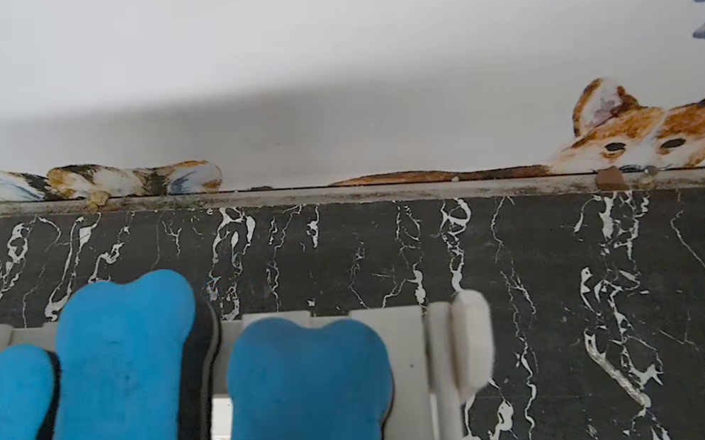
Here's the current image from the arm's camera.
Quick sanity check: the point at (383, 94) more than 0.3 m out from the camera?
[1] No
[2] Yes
[2]

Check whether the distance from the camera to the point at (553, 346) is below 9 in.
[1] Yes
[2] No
[2]

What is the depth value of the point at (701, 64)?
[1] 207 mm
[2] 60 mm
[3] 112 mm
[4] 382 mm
[4]

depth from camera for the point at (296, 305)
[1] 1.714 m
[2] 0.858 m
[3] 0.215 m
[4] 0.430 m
[4]

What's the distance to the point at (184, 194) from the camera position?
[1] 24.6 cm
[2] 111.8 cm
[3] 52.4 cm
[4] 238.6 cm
[3]

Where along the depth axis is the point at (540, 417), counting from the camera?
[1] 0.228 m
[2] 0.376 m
[2]

